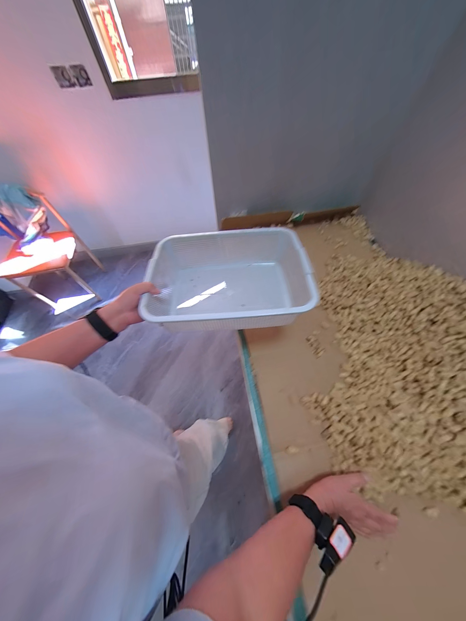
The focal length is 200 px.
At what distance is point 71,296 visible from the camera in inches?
61.28

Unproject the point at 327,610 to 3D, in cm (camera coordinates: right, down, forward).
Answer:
(19.4, 61.7, 40.3)

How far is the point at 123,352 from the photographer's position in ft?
4.396

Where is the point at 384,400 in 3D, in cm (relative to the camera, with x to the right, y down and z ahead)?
(34.6, 20.7, 44.7)

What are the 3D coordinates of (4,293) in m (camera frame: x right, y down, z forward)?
(-1.742, -0.132, 1.495)

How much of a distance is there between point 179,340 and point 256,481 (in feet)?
2.925

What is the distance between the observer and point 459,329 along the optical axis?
0.461m

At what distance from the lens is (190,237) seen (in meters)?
0.505

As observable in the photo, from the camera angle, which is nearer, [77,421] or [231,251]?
[77,421]

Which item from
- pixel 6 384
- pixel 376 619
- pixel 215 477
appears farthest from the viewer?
pixel 215 477

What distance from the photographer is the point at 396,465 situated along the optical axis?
395 mm

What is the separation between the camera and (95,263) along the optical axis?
68.31 inches

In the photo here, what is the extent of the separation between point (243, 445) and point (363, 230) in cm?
118.2

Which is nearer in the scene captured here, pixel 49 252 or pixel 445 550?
pixel 445 550

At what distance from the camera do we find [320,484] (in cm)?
38.0

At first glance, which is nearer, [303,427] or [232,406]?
[303,427]

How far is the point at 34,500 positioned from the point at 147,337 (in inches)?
52.56

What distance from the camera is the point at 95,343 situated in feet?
1.210

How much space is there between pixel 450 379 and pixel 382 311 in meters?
0.201

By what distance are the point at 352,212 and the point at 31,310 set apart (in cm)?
233.4

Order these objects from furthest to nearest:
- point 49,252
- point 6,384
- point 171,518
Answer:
point 49,252 > point 171,518 > point 6,384

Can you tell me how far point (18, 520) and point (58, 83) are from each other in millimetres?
1646

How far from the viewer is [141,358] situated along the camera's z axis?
132.4 cm
